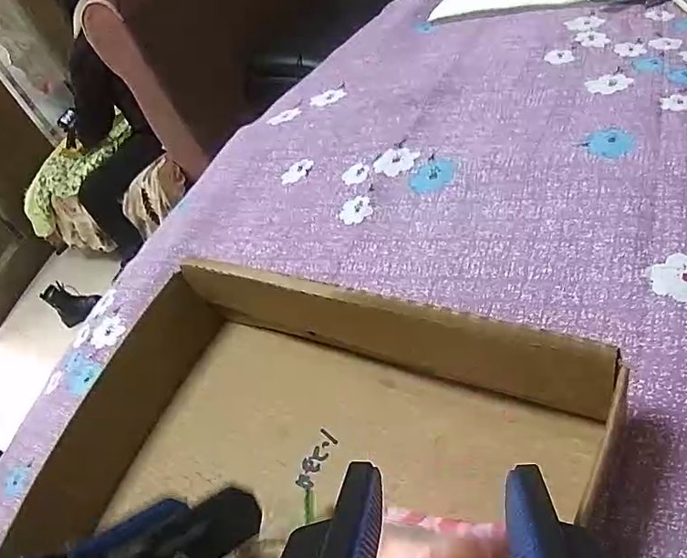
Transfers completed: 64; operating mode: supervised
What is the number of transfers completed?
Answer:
The number of transfers completed is 64.
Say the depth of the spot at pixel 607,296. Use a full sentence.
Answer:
Measured from the camera, the spot at pixel 607,296 is 18.1 cm away.
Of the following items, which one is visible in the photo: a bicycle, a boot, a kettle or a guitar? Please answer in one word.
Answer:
Boot
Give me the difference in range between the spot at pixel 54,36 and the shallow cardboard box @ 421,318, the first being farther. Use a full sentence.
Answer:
Relative to the camera, the spot at pixel 54,36 is deeper than the shallow cardboard box @ 421,318 by 250.6 cm.
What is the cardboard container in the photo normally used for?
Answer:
It is normally used for holding, storing or carrying items.
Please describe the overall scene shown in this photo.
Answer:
An open, shallow cardboard box rests on a purple cloth patterned with white and blue flowers, and dark gripper fingers extend over it from the bottom edge. Part of an item with a pink and white pattern is visible near the fingers. In the background, a person in dark clothing is seated at the upper left, and a black boot is on the pale floor.
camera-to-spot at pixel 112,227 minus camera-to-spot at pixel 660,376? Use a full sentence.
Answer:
The depth gap between the spot at pixel 660,376 and the farther spot at pixel 112,227 is 169.1 cm.
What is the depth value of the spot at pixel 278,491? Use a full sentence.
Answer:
The distance from the camera to the spot at pixel 278,491 is 18.9 cm.
